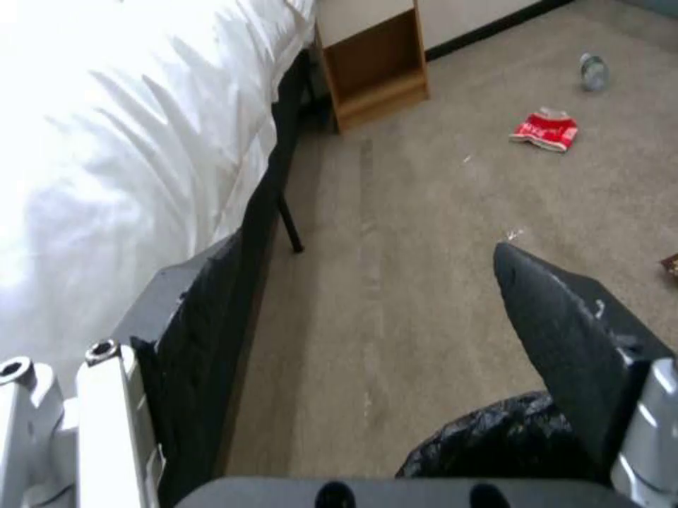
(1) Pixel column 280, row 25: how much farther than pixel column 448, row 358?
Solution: About 35.5 cm
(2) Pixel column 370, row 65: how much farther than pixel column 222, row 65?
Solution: About 114.8 cm
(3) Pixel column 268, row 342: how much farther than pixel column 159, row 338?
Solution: About 74.6 cm
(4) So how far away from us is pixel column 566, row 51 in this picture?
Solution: About 131.7 cm
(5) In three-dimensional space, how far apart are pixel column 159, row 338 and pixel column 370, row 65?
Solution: About 174.9 cm
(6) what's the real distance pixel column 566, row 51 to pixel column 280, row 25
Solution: About 110.4 cm
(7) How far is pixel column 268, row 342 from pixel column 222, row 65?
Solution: About 48.7 cm
